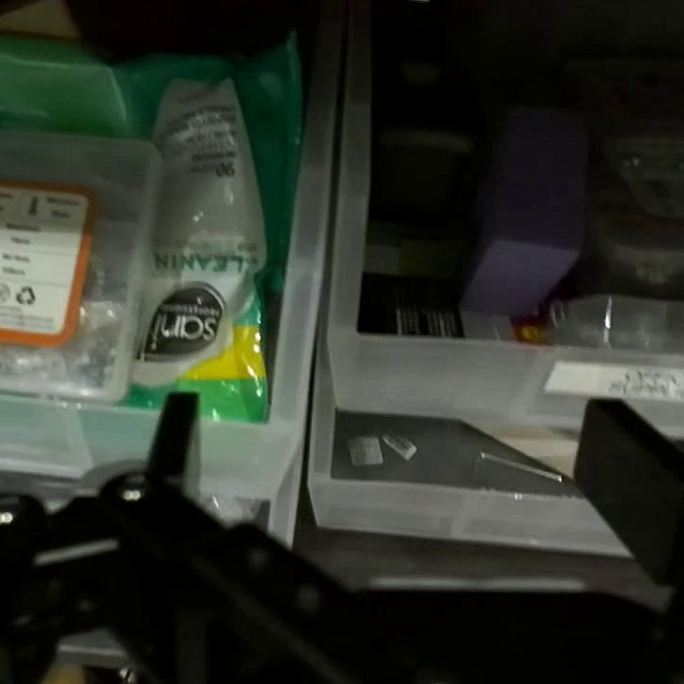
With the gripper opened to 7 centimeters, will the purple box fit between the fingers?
Yes
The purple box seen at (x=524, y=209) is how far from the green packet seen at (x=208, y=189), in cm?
About 14.9 centimeters
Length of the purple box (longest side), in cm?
About 10.5 centimeters
